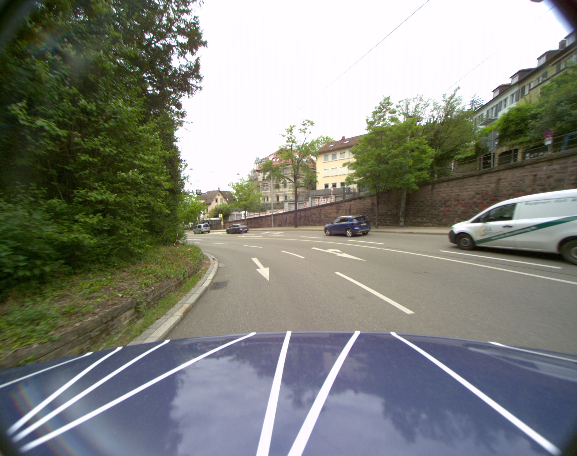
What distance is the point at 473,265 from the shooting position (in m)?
5.93

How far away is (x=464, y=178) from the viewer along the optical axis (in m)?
14.1

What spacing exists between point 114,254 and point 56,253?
989 mm

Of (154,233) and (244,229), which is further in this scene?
(244,229)

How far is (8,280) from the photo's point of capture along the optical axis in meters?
2.31

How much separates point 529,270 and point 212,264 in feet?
36.0

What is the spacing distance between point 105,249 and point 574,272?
34.5 ft

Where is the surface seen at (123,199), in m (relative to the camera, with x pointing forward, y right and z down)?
(4.82, -3.96, -0.74)

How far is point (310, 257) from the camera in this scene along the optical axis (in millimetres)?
9604

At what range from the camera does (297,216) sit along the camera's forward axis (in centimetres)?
2862

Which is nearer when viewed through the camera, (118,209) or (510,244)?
(118,209)

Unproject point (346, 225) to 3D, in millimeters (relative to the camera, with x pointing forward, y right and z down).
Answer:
(14971, 4232, -348)

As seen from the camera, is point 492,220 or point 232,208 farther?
point 232,208

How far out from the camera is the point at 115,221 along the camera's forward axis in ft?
15.0

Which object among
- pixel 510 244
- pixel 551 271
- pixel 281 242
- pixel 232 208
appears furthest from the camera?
pixel 232 208

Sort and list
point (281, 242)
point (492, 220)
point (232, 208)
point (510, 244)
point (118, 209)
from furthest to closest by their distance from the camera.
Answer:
point (232, 208), point (281, 242), point (492, 220), point (510, 244), point (118, 209)

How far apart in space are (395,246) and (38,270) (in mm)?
11391

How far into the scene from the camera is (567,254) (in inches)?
191

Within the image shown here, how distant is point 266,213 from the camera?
44346 mm

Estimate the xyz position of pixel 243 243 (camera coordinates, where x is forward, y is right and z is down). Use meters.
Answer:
(19.46, -4.44, 1.24)

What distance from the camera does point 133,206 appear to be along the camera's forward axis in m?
4.55

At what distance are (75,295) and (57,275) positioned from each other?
0.39 metres

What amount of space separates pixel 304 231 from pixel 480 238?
60.9ft
